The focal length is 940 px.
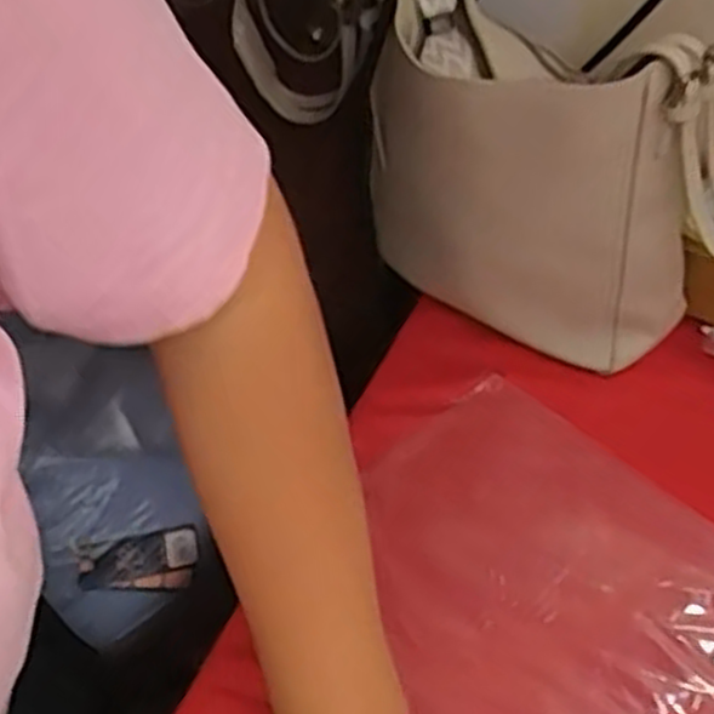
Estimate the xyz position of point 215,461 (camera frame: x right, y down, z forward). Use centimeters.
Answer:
(-6.2, 4.6, 40.0)

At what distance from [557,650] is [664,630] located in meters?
0.065

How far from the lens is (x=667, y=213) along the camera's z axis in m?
0.614

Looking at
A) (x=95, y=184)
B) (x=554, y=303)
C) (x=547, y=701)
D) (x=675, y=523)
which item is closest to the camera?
(x=95, y=184)

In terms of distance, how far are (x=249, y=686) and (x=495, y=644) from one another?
0.476ft

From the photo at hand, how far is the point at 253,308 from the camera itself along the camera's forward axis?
1.297ft

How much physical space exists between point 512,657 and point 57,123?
1.281 ft

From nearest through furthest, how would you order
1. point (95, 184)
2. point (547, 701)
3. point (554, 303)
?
point (95, 184), point (547, 701), point (554, 303)

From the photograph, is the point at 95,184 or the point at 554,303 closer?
the point at 95,184

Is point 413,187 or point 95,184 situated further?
point 413,187

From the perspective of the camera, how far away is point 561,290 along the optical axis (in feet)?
2.170

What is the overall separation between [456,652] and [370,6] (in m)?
0.441

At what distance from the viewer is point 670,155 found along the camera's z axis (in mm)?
579

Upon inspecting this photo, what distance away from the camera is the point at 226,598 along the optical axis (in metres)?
0.924

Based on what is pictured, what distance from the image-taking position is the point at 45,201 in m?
0.286

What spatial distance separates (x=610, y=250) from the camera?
63.5 centimetres

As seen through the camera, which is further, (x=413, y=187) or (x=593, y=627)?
(x=413, y=187)

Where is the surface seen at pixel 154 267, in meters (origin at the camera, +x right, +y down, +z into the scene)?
(-0.070, -0.030, 0.324)

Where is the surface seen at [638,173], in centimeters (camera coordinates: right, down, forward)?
(16.7, -10.6, 58.9)

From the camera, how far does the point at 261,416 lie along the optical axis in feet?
1.291

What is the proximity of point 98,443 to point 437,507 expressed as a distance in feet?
1.479

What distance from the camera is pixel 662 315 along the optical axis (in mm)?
667

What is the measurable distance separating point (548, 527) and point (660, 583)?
7.3cm
